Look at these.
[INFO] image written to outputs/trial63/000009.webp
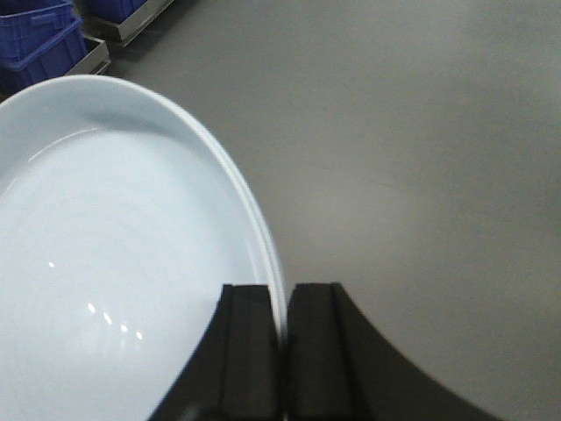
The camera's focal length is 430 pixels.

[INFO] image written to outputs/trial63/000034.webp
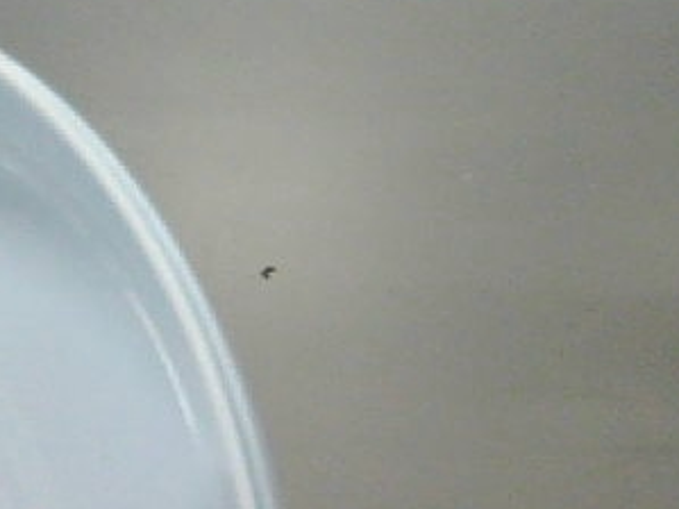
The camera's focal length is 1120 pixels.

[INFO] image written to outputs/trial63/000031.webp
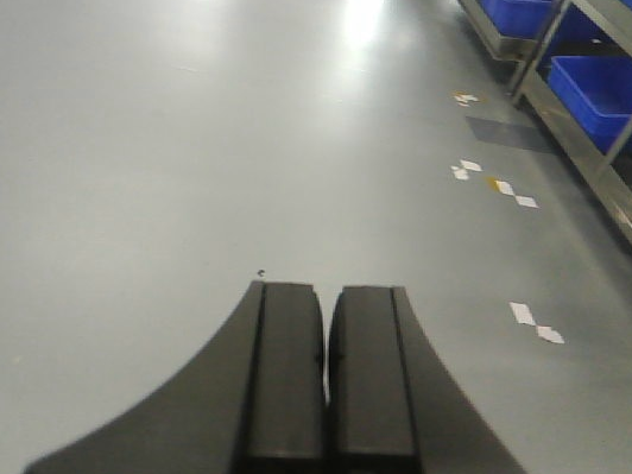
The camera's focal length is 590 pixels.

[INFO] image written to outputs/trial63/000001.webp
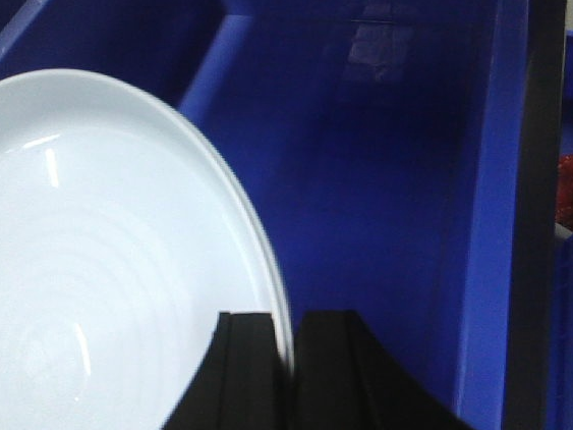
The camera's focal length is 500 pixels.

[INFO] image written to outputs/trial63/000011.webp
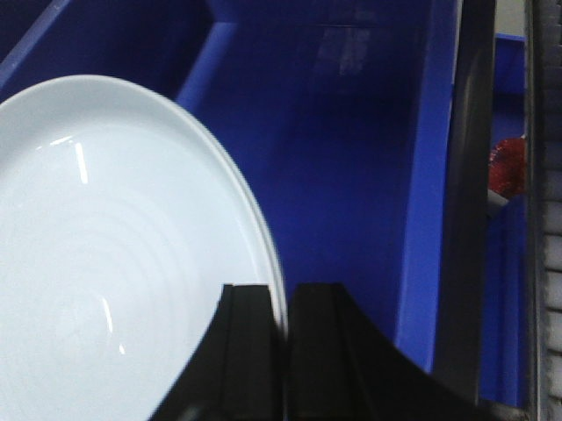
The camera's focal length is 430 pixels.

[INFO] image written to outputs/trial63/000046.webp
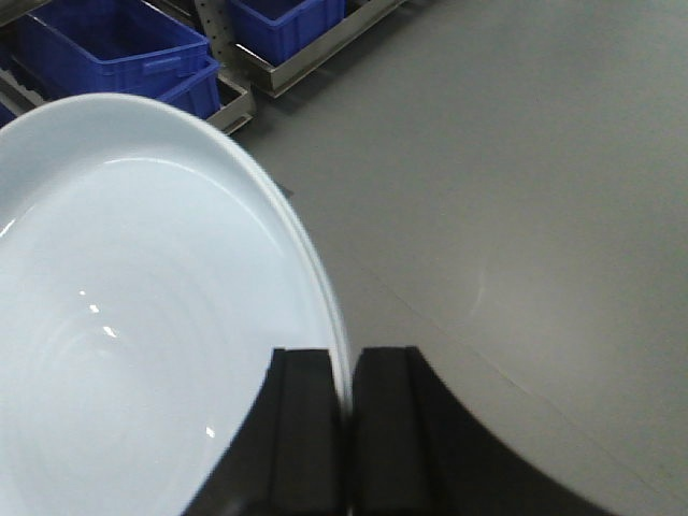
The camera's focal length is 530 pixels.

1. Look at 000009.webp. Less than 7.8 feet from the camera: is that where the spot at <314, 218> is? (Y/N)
Y
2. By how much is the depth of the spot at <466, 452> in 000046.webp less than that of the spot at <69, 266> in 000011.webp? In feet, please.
0.3 feet
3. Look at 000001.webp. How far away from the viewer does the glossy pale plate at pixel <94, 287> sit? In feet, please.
0.5 feet
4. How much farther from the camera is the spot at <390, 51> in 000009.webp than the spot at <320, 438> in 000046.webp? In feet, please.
5.4 feet
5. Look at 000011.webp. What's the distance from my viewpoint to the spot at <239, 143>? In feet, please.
1.6 feet
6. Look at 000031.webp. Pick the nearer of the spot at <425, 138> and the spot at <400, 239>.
The spot at <400, 239>
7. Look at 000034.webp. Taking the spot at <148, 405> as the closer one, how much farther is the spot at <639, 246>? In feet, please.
4.3 feet
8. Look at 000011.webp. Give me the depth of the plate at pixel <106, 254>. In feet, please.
0.5 feet
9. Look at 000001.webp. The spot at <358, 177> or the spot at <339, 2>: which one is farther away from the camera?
The spot at <339, 2>
